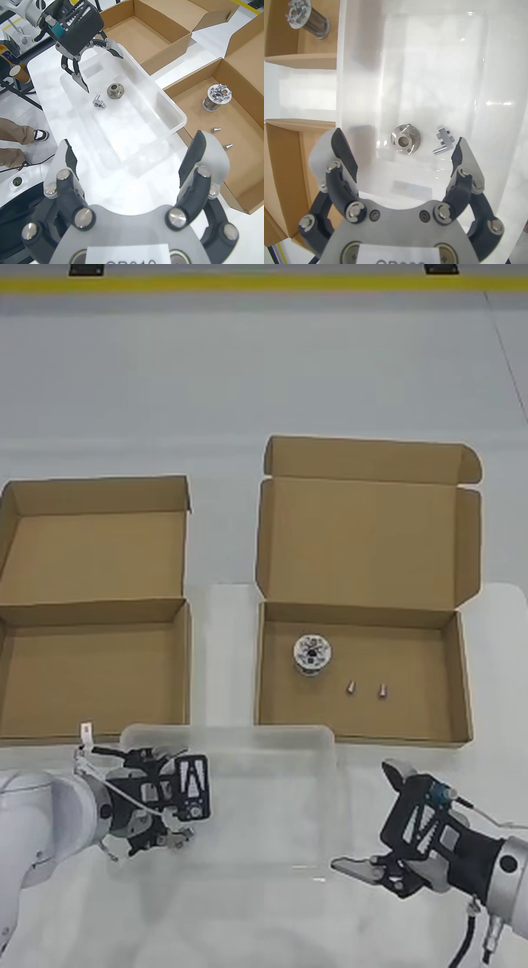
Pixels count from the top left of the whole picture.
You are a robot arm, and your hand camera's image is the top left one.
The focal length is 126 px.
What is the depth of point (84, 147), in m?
0.36
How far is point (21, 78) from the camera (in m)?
0.72
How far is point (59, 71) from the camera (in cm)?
46.6
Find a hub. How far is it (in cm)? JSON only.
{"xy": [114, 91], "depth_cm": 38.7}
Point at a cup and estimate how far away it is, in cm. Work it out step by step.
Location: (19, 74)
Endpoints: (12, 68), (27, 83)
Apparent span = √((27 − 12)² + (83 − 68)²) = 21 px
Actual span ≈ 11.9 cm
Distance = focal length × actual span / apparent span = 126 × 11.9 / 21 = 71.4 cm
